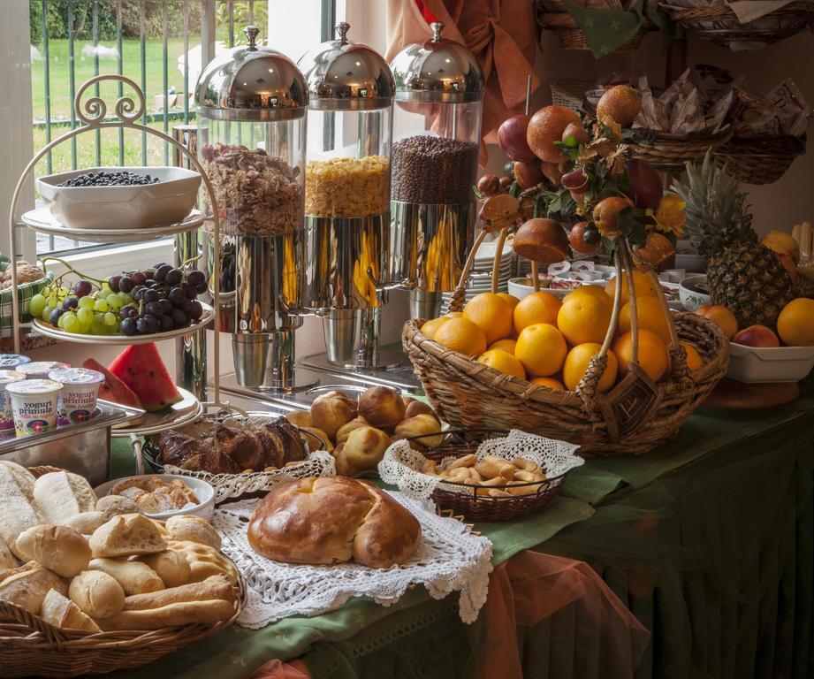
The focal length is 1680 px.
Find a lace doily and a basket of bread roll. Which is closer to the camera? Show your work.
Lace doily: at (351, 580), depth ≈ 217.3 cm
Basket of bread roll: at (482, 472), depth ≈ 246.8 cm
Comparison: 217.3 < 246.8
Answer: lace doily
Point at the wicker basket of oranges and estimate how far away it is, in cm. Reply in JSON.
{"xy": [572, 348], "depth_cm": 268.4}
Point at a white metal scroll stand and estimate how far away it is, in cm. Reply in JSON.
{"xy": [125, 122], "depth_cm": 251.0}
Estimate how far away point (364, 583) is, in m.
2.167
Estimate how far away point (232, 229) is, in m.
2.733
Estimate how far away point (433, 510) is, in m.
2.397
